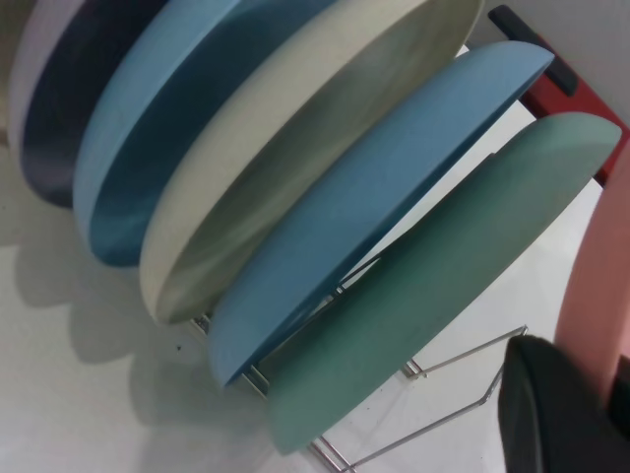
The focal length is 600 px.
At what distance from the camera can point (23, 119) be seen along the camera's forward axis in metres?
0.23

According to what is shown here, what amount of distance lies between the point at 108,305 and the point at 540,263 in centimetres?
37.1

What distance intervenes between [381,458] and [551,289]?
0.792 ft

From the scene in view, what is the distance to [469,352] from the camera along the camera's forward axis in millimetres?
446

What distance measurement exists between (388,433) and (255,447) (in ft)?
0.30

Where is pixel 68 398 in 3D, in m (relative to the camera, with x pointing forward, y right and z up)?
(0.303, -0.126, -0.078)

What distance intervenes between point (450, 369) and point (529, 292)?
123 millimetres

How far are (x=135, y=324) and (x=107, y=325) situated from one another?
0.01 metres

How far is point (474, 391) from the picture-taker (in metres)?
0.43

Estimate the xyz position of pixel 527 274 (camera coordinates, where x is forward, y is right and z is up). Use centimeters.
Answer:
(51.9, 17.6, -2.8)

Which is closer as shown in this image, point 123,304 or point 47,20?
point 47,20

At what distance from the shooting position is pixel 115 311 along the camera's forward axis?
13.11 inches

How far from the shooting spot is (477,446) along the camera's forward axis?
16.26 inches

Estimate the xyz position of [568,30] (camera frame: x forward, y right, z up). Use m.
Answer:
(1.464, 0.593, 0.511)

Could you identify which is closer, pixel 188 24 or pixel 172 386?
pixel 188 24

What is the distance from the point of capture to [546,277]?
53.1 cm

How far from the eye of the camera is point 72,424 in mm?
299

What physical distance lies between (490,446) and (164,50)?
0.34 metres

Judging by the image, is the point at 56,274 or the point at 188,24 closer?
the point at 188,24

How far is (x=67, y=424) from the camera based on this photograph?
0.30 meters

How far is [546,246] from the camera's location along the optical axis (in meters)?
0.55
